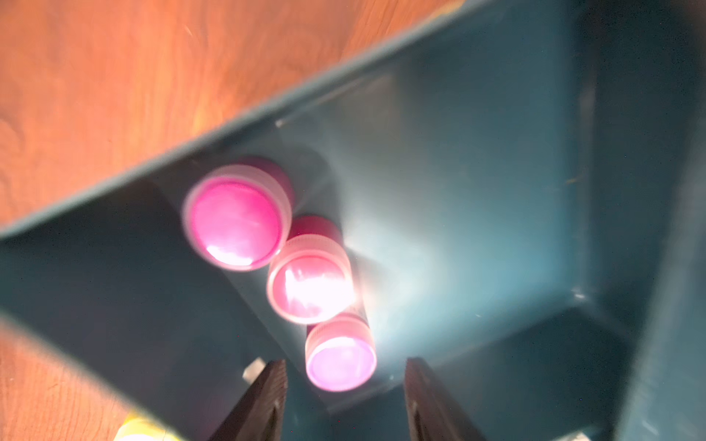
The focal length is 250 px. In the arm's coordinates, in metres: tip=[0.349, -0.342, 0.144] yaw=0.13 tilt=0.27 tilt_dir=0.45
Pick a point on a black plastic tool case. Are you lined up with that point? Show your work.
Black plastic tool case: at (496, 152)
Going straight down, the gripper lands at: (338, 331)
Offset right in the picture ≈ 0.090 m
Offset up in the picture ≈ 0.068 m
Picture right, in the arm's axes = (cos(yaw), sin(yaw)) = (cos(0.13), sin(0.13)) = (0.992, 0.130)
Picture up, in the arm's axes = (-sin(yaw), cos(yaw)) = (-0.130, 0.992)
Move = offset right · picture right + offset up · picture up = 0.090 · (0.992, 0.130) + 0.068 · (-0.130, 0.992) = (0.080, 0.079) m
Target = tip + move = (0.349, -0.342) + (0.080, 0.079) = (0.429, -0.263) m
Length of the move = √(0.080² + 0.079²) = 0.112 m
Lined up (within 0.02 m)? 0.112 ≥ 0.02, so no
